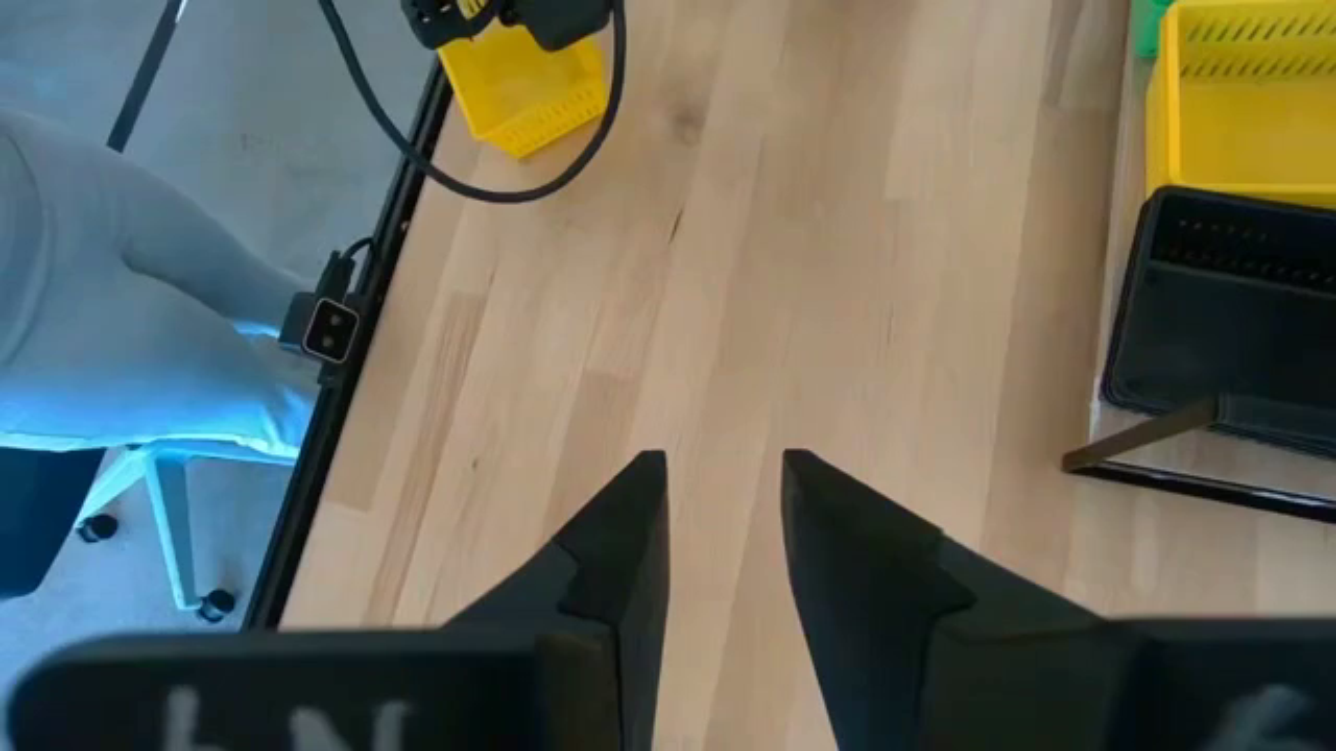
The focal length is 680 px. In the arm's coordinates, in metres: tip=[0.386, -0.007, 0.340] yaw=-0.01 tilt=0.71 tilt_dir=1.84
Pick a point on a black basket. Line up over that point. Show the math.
Black basket: at (1226, 305)
Spot straight below the gripper: (807, 567)
Error right in the picture ≈ 0.238 m
Error up in the picture ≈ 0.134 m
Picture right, in the arm's axes = (cos(yaw), sin(yaw)) = (cos(-0.01), sin(-0.01)) = (1.000, -0.010)
Picture up, in the arm's axes = (-sin(yaw), cos(yaw)) = (0.010, 1.000)
Move = error right × picture right + error up × picture up = 0.238 × (1.000, -0.010) + 0.134 × (0.010, 1.000) = (0.239, 0.132) m
Target = tip + move = (0.386, -0.007) + (0.239, 0.132) = (0.625, 0.125) m
Distance to move = √(0.239² + 0.132²) = 0.273 m
Lined up before the move (within 0.02 m)? 0.273 ≥ 0.02, so no
